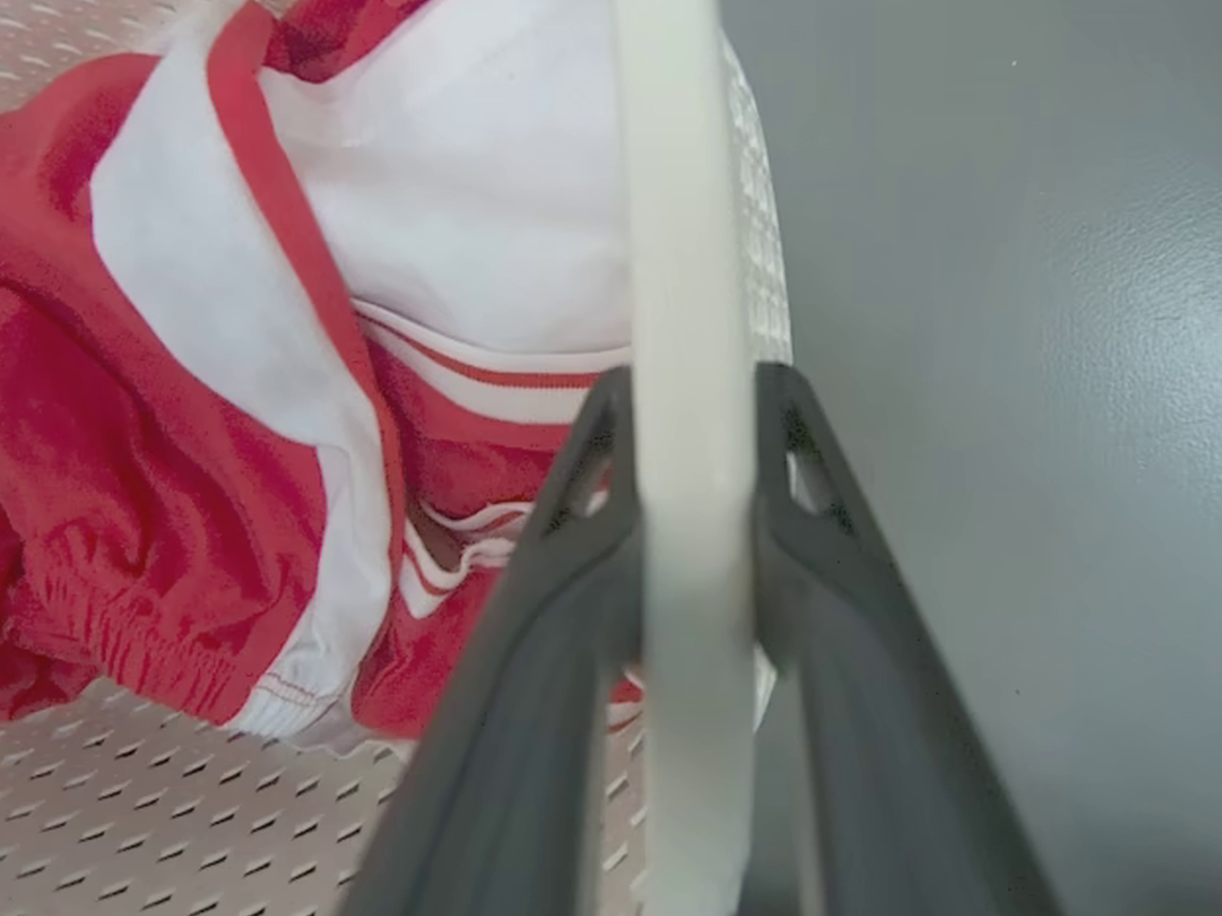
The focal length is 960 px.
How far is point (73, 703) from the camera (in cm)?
25.4
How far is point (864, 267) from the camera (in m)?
0.23
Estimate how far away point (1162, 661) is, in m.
0.21
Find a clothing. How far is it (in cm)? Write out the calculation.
Location: (204, 332)
Edge pixels: (172, 45), (214, 721)
Size in pixels = √((214 - 172)² + (721 - 45)²) = 677 px
Physical size ≈ 14.7 cm
Distance = focal length · physical size / size in pixels = 960 · 14.7 / 677 = 20.8 cm
